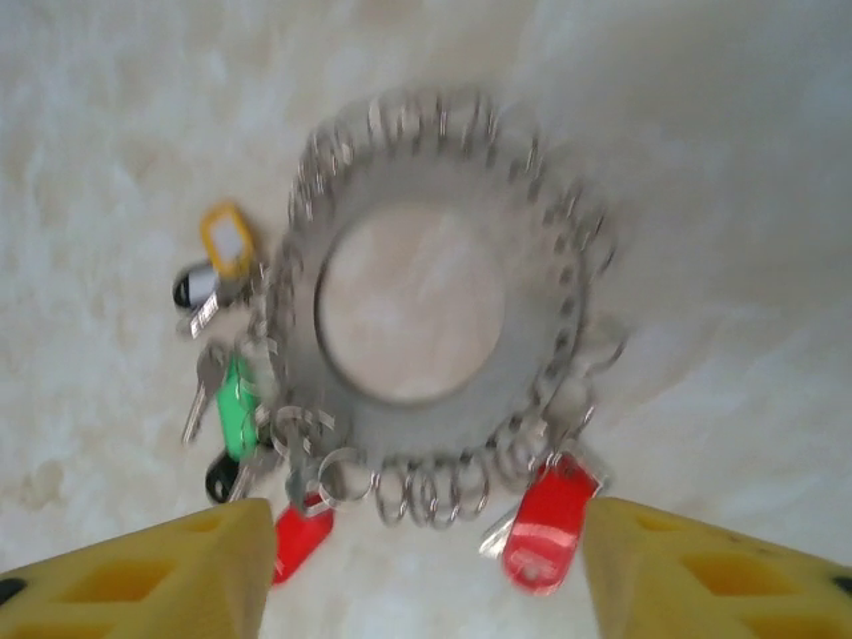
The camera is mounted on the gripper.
If the green tag located at (234, 398) is nudged a bit to the left in the camera view, does the horizontal gap between it and the red tag located at (546, 531) shrink?
A: no
B: yes
Answer: A
Sliding the camera sideways to centre the green tag located at (234, 398), which way should it move, right or left?
A: right
B: left
Answer: B
Putting the red tag located at (546, 531) and the silver key located at (211, 366) in a lunchbox without changing their sideways order in the image, on which side does the red tag located at (546, 531) end up: left or right?
A: left
B: right
Answer: B
Between saying the silver key located at (211, 366) is on the photo's right and saying it is on the photo's left, which is the mistake, the second or the first?
A: the first
B: the second
Answer: A
